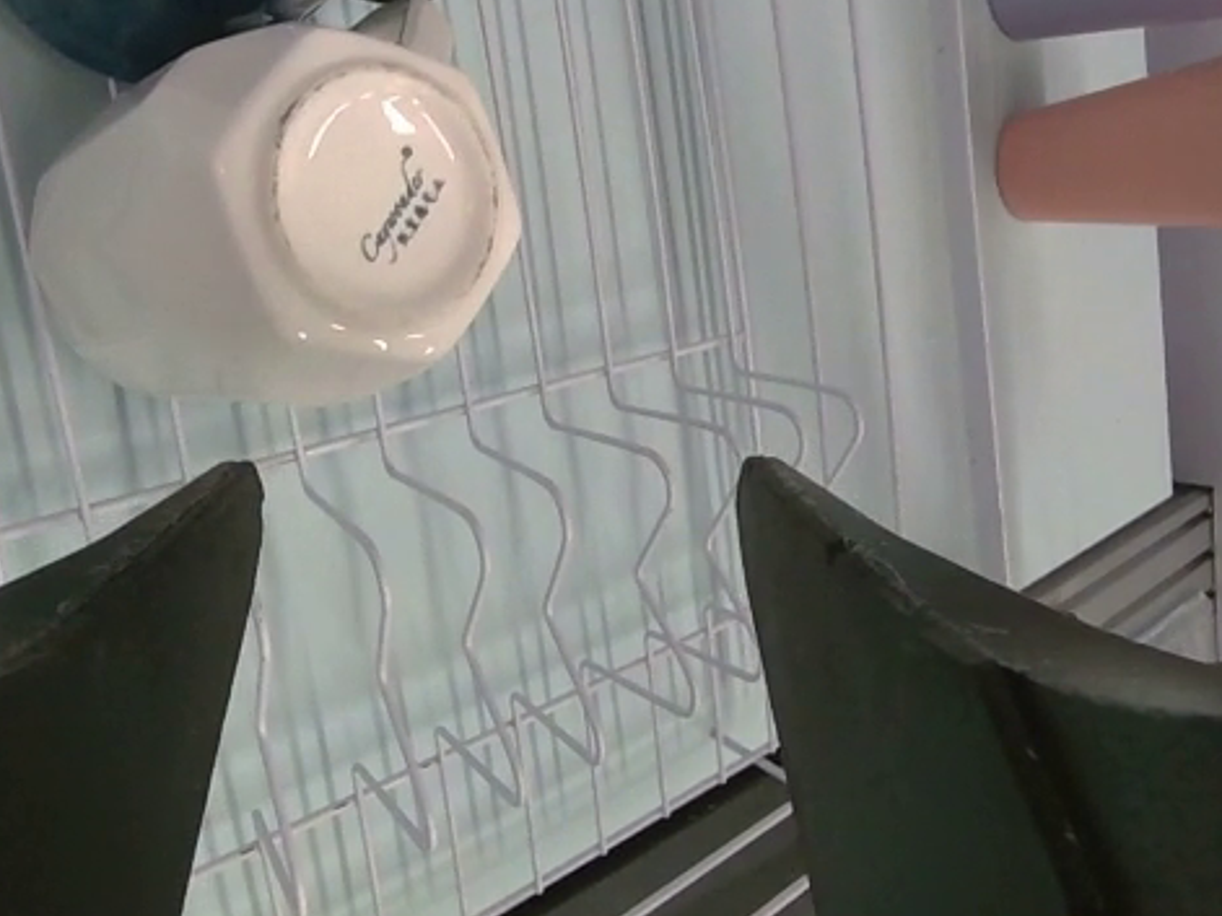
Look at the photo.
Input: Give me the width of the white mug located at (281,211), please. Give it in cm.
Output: 6.9 cm
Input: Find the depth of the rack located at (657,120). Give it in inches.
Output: 15.7 in
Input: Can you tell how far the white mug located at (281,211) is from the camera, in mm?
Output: 170 mm
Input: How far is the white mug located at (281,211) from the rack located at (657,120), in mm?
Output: 258 mm
